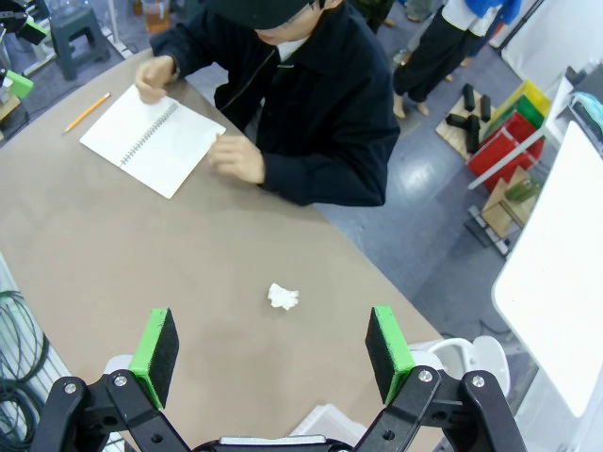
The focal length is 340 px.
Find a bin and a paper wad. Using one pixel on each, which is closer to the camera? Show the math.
Bin: at (471, 353), depth ≈ 53.5 cm
Paper wad: at (283, 297), depth ≈ 63.4 cm
Depths: 53.5 < 63.4
Closer: bin
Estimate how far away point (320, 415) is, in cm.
51.9
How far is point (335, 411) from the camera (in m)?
0.527
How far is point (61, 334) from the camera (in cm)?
51.7
